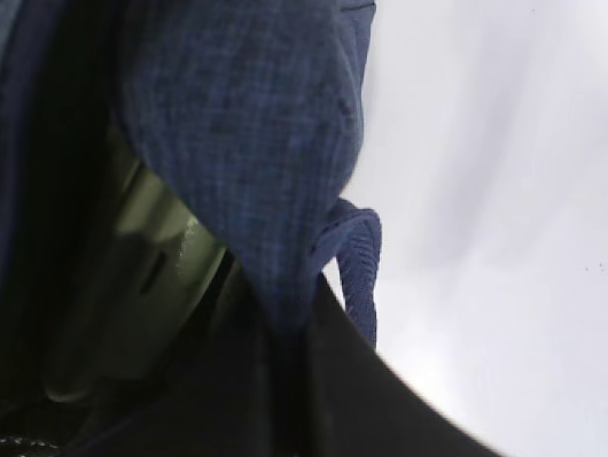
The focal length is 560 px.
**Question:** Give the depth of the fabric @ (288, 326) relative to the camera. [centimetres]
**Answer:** 10.3

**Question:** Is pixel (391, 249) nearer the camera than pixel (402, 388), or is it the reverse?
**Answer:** pixel (402, 388)

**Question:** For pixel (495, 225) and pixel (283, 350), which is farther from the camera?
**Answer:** pixel (495, 225)

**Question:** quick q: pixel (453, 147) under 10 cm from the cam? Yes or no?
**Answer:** No.

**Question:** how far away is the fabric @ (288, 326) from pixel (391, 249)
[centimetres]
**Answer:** 21.1

